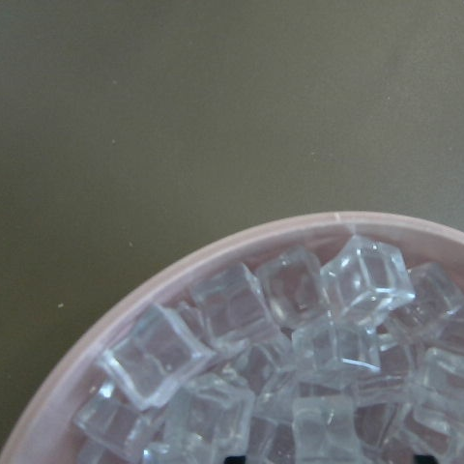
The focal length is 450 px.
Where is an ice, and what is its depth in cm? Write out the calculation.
Position in the image: (160, 353)
Edges: (130, 332), (179, 384)
Span in pixels = √((179 − 130)² + (384 − 332)²) = 71 px
Actual span ≈ 2.2 cm
Depth = focal length × actual span ÷ span in pixels = 450 × 2.2 ÷ 71 = 13.9 cm
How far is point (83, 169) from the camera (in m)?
0.203
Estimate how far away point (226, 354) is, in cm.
15.2
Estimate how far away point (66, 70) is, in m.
0.203
